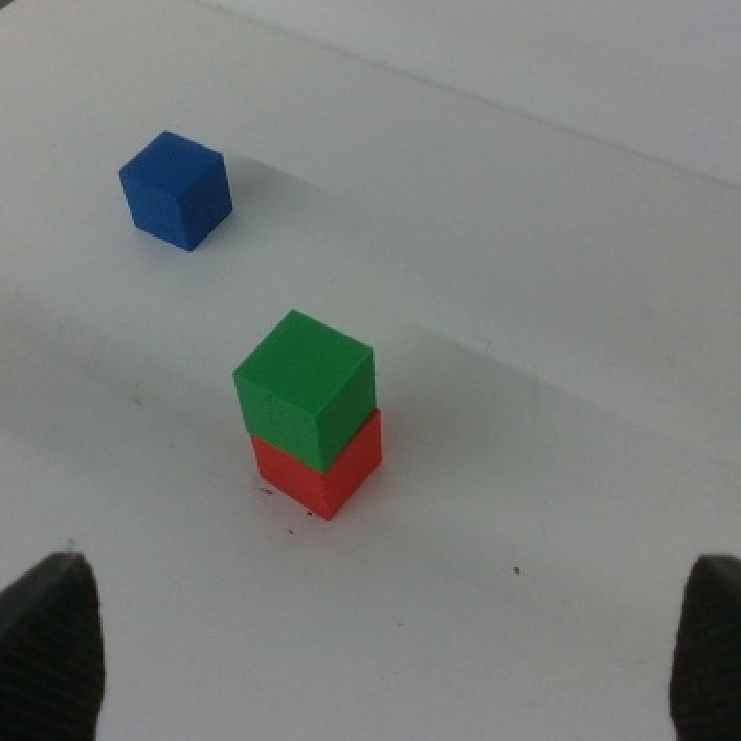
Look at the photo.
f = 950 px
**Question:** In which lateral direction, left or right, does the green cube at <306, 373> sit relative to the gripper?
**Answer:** left

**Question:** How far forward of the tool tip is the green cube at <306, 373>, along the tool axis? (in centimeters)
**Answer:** 33.2 centimeters

